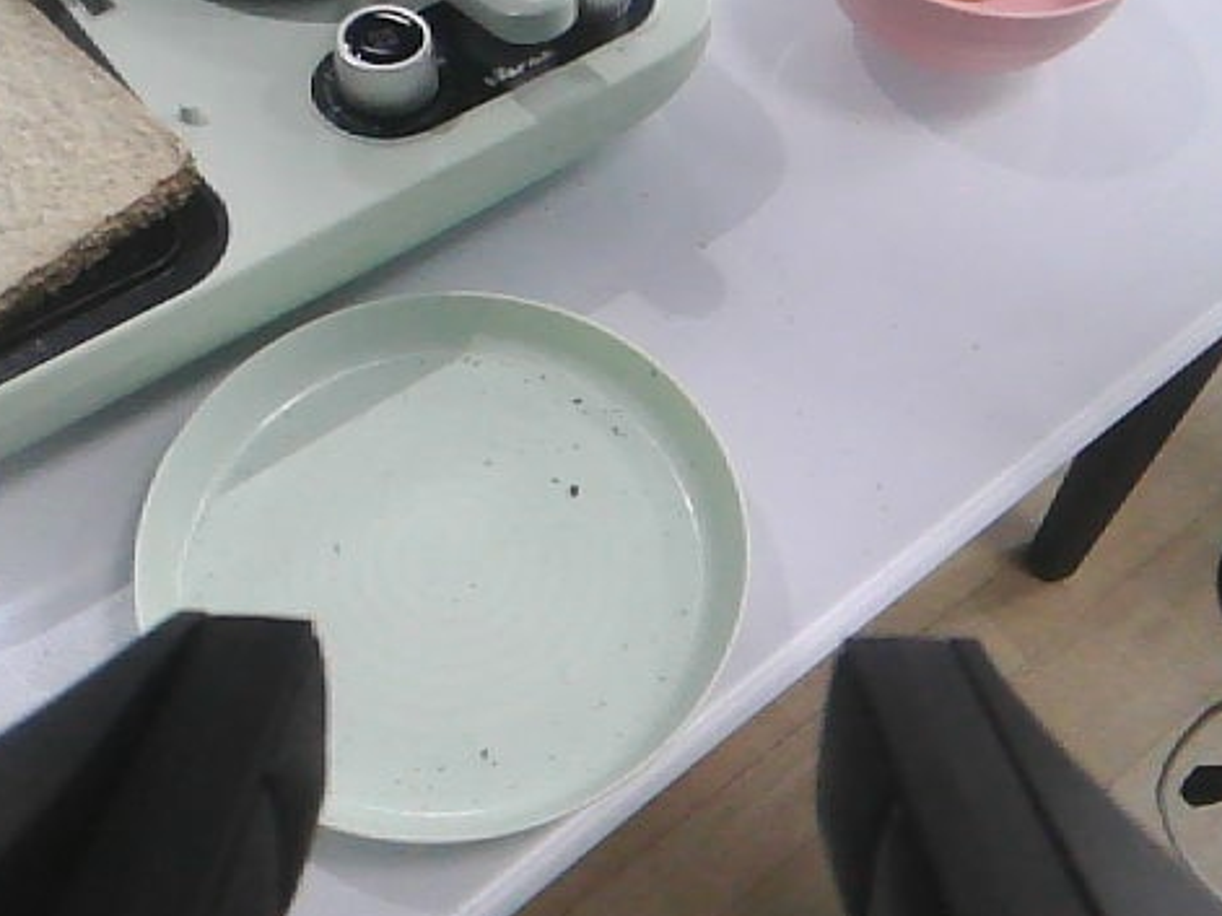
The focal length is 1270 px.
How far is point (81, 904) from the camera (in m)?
0.078
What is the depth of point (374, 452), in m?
0.420
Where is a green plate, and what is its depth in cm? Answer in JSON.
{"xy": [468, 483], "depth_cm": 41.6}
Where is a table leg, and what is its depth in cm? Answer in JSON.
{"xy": [1114, 463], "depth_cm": 105.6}
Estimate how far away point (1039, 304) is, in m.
0.475
